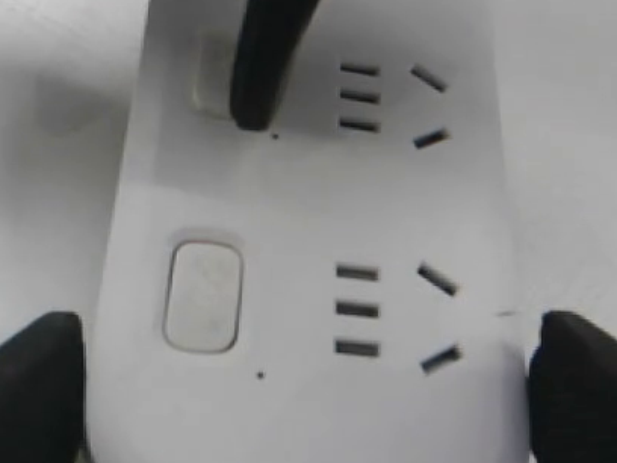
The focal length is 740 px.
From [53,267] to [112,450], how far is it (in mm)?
48

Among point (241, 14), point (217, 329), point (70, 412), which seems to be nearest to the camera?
point (70, 412)

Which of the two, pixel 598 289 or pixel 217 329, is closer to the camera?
pixel 217 329

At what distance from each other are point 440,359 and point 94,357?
0.055m

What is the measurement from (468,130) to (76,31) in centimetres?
8.9

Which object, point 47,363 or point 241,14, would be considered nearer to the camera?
point 47,363

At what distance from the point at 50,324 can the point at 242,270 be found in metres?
0.030

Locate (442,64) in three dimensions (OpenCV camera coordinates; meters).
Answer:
(0.026, -0.033, 0.144)

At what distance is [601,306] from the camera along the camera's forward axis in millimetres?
171

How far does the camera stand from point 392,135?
0.441 ft

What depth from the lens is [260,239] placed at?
121 mm

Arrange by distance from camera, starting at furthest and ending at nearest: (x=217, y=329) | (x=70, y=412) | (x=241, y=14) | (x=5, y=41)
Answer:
(x=5, y=41) → (x=241, y=14) → (x=217, y=329) → (x=70, y=412)

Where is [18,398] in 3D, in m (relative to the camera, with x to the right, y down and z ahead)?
(-0.034, 0.019, 0.088)

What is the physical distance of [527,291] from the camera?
0.549 ft

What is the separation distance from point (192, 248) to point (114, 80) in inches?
2.39

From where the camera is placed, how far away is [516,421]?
0.102 meters

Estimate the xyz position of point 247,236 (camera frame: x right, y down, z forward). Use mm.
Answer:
(-10, 1, 121)

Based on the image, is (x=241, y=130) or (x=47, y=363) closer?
(x=47, y=363)

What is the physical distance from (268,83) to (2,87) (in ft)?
0.231

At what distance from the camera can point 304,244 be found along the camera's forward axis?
12.2cm

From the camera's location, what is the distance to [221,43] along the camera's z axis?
132 millimetres

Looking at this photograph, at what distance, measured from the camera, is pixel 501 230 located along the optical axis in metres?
0.133

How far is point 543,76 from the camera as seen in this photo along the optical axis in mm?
193
